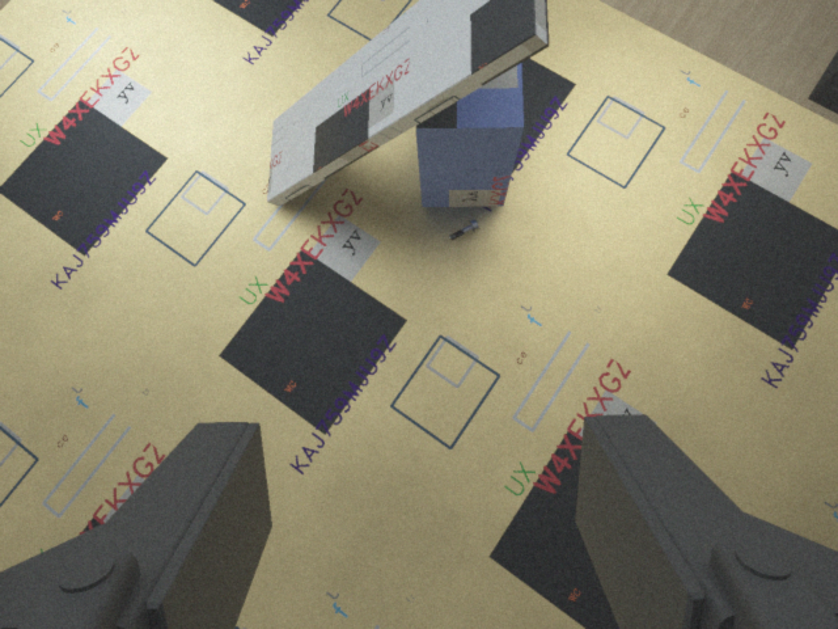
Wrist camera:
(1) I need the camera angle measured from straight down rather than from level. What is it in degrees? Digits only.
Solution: 14
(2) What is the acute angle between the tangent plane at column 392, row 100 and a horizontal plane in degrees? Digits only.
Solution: 44
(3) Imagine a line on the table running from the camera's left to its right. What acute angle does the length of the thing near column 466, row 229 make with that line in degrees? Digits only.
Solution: 27
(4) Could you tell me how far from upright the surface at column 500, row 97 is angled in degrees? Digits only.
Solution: 90
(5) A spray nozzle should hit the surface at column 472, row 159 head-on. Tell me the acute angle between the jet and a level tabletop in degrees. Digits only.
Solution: 0
